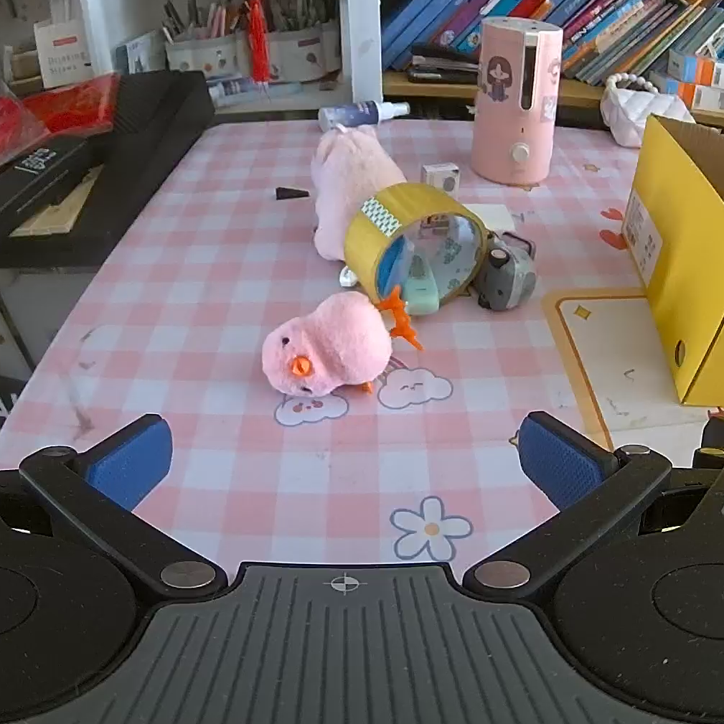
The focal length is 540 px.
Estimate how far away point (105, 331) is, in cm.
37.1
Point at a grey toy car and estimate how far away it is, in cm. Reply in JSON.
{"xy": [505, 271], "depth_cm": 35.4}
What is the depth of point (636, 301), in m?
0.378
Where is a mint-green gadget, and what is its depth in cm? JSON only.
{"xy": [421, 285], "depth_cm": 36.1}
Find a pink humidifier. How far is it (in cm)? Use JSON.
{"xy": [518, 102], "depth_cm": 47.3}
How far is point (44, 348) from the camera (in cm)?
111.2
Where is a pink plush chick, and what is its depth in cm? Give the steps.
Location: (328, 344)
Edge pixels: (321, 304), (351, 384)
Span in the image = sqrt((351 - 321)^2 + (384 - 304)^2) = 85 px
Physical span: about 4.9 cm
Depth = focal length * physical span / span in the image = 540 * 4.9 / 85 = 31.1 cm
